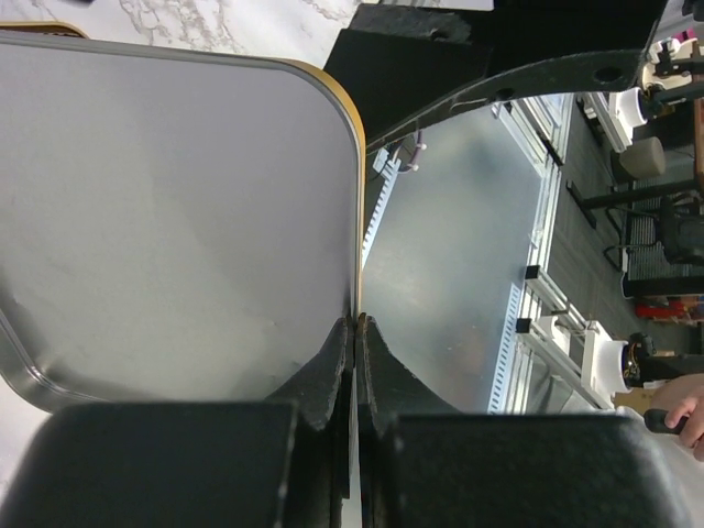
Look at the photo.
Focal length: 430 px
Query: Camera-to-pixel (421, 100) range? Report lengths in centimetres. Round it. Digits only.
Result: 14
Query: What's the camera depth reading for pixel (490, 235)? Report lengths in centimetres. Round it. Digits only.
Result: 76
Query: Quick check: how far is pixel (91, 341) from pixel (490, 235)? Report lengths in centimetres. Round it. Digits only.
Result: 67
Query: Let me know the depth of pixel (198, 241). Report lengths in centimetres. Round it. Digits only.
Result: 15
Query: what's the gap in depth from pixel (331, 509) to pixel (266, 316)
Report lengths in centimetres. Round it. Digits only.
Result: 9
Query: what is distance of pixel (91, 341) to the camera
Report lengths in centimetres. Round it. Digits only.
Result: 20
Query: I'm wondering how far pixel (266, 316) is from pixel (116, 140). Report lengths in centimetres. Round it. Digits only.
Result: 8
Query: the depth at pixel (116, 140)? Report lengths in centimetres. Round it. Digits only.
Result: 13
